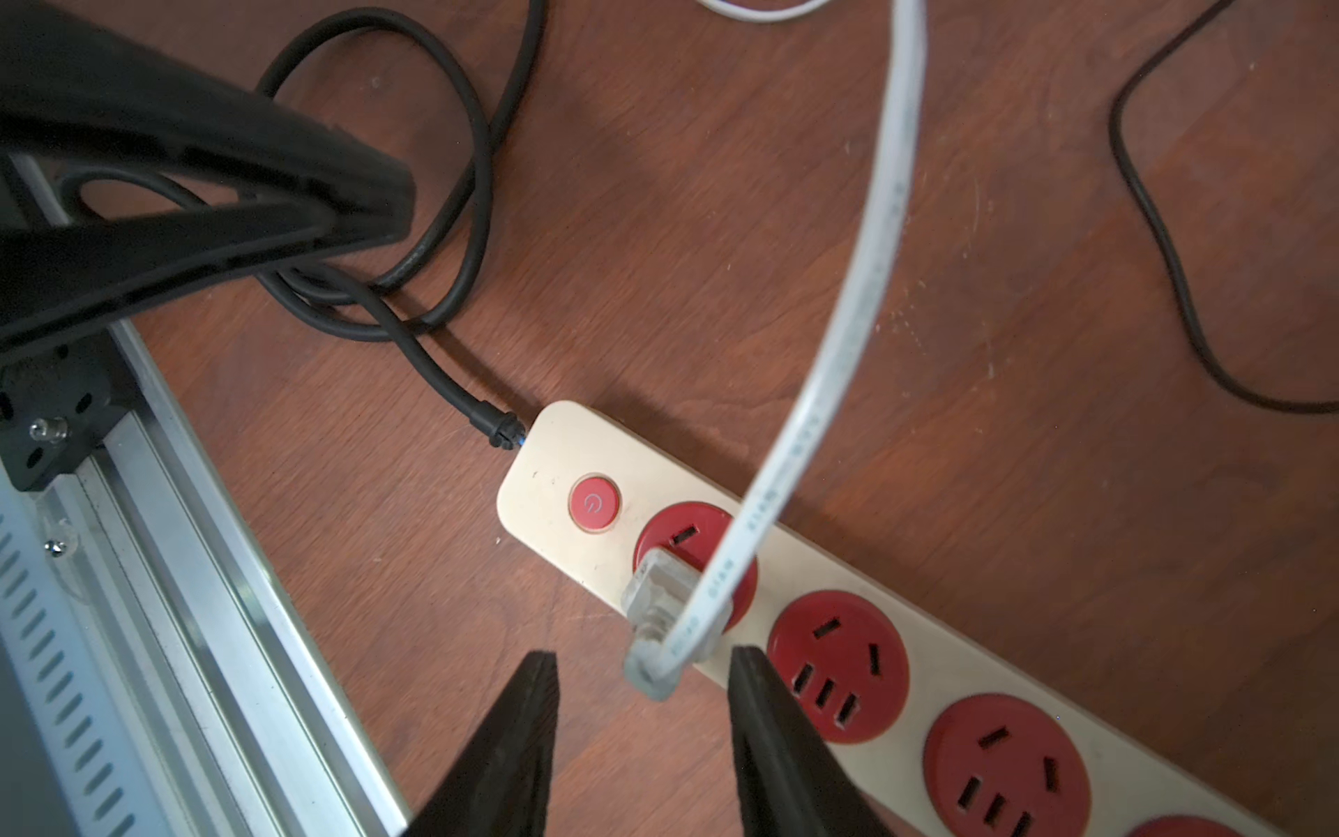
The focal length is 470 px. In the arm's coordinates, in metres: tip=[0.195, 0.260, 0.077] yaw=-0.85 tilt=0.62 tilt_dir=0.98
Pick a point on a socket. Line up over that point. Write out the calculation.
Socket: at (579, 446)
Where the gripper would land: (651, 680)
Gap right in the image: about -0.030 m
Gap up in the image: about 0.046 m
Image right, in the arm's axes = (cos(yaw), sin(yaw)) = (cos(-0.85), sin(-0.85)) = (0.660, -0.751)
Image up, in the arm's axes = (-sin(yaw), cos(yaw)) = (0.751, 0.660)
Move = gap right * image right + gap up * image up = -0.030 * (0.660, -0.751) + 0.046 * (0.751, 0.660) = (0.015, 0.053) m
Target = tip + move = (0.195, 0.260) + (0.015, 0.053) = (0.210, 0.313) m
Length of the move = sqrt(0.015^2 + 0.053^2) = 0.055 m
Lined up before moving (within 0.02 m)? 0.055 >= 0.02, so no
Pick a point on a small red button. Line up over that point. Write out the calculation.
Small red button: at (593, 503)
Where the gripper would land: (651, 680)
Gap right in the image: about -0.025 m
Gap up in the image: about 0.030 m
Image right, in the arm's axes = (cos(yaw), sin(yaw)) = (cos(-0.85), sin(-0.85)) = (0.660, -0.751)
Image up, in the arm's axes = (-sin(yaw), cos(yaw)) = (0.751, 0.660)
Move = gap right * image right + gap up * image up = -0.025 * (0.660, -0.751) + 0.030 * (0.751, 0.660) = (0.006, 0.039) m
Target = tip + move = (0.195, 0.260) + (0.006, 0.039) = (0.201, 0.299) m
Length of the move = sqrt(0.006^2 + 0.039^2) = 0.039 m
Lined up before moving (within 0.02 m)? 0.039 >= 0.02, so no
